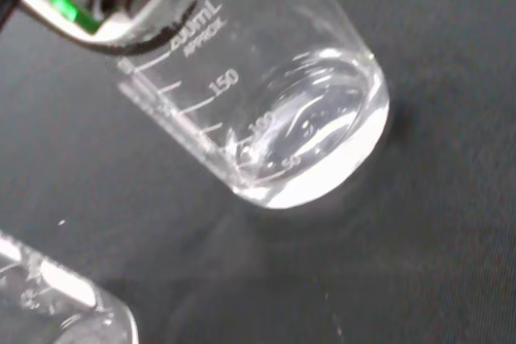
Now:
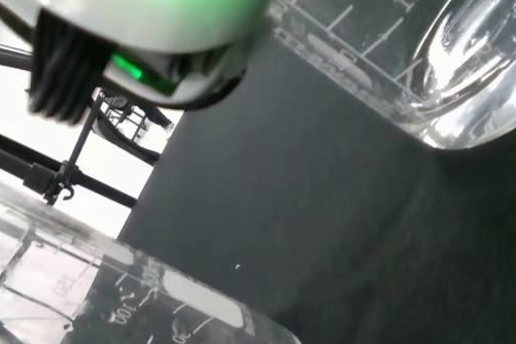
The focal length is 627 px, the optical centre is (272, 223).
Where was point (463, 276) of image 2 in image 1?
[249, 294]
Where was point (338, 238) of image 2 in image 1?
[162, 233]
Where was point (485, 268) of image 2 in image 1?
[263, 292]
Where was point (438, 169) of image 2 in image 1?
[242, 209]
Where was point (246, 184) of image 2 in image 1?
[69, 142]
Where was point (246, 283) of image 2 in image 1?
[73, 244]
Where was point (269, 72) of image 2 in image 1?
hidden
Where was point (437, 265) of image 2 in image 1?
[234, 280]
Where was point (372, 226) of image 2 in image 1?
[190, 234]
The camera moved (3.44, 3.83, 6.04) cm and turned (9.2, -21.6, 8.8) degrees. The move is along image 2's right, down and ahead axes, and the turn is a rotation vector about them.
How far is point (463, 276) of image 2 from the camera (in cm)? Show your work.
In image 1: (249, 294)
Lens distortion: small
Corrected for the turn = (249, 294) rotated by (-9.2, 21.6, -8.8) degrees = (518, 391)
Shift in y = 391 - 276 = 115 px
Pixels from centre = 391 - 223 = 168 px
Depth = (focal length * move down - pixels from centre * move ahead) / shift = (627 * 3.83 - 168 * 6.04) / 115 = (2401.41 - 1014.72) / 115 = 1386.69 / 115 = 12.1 cm
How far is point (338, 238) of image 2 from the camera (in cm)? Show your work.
In image 1: (162, 233)
Lens distortion: small
Corrected for the turn = (162, 233) rotated by (-9.2, 21.6, -8.8) degrees = (412, 335)
Shift in y = 335 - 238 = 97 px
Pixels from centre = 335 - 223 = 112 px
Depth = (focal length * move down - pixels from centre * move ahead) / shift = (627 * 3.83 - 112 * 6.04) / 97 = (2401.41 - 676.48) / 97 = 1724.93 / 97 = 17.8 cm
